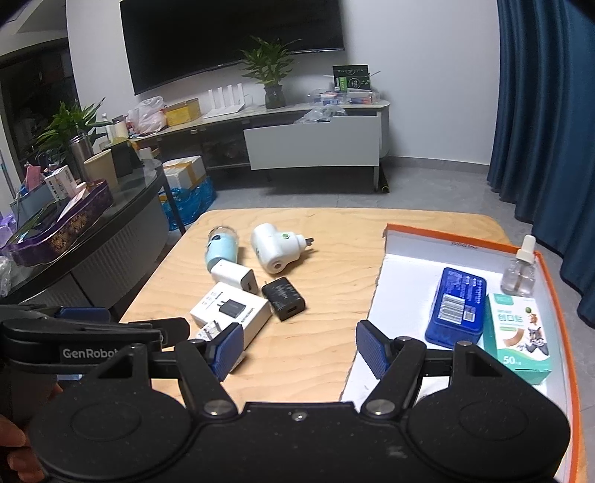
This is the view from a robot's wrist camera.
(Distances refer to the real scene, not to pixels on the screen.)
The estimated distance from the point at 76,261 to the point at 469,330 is 62.1 cm.
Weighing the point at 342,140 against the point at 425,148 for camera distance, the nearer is the point at 342,140.
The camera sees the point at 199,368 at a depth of 7.2 cm.
